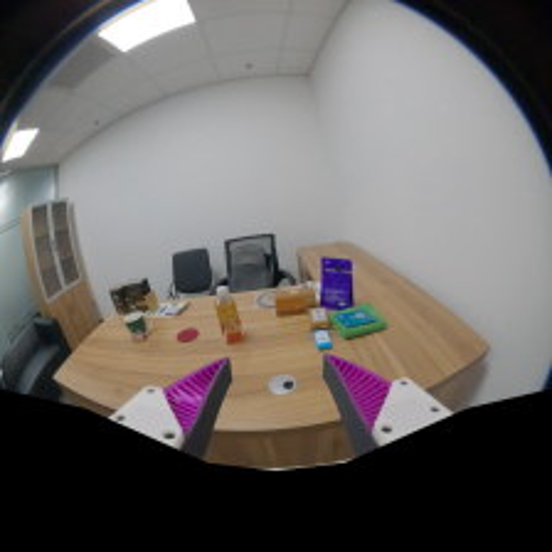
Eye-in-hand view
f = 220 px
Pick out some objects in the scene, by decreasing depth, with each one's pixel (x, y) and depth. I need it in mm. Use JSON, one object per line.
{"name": "black office chair", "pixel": [193, 274], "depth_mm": 1841}
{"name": "black office chair", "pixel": [252, 262], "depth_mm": 1569}
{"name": "brown box", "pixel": [289, 301], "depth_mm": 772}
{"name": "purple pouch", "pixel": [336, 274], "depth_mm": 741}
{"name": "red round coaster", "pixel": [188, 336], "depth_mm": 716}
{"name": "brown box", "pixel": [319, 316], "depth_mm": 698}
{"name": "green paper cup", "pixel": [136, 324], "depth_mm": 676}
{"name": "blue packet", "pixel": [361, 316], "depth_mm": 659}
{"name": "orange drink bottle", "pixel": [225, 306], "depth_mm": 639}
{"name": "green plastic package", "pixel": [380, 324], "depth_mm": 615}
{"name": "blue small box", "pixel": [321, 338], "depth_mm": 601}

